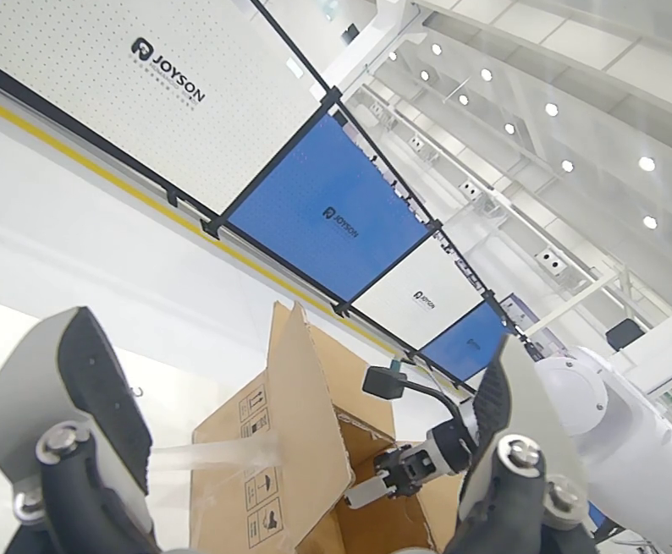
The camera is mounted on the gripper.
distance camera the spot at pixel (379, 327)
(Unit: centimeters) 410.8 centimeters or so.
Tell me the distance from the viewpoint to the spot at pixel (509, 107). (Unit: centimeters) I'd say 958.5 centimeters.
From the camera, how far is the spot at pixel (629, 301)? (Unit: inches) Approximately 327.2 inches.
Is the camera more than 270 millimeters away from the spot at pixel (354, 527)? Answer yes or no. yes
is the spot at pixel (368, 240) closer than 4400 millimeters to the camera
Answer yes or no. yes
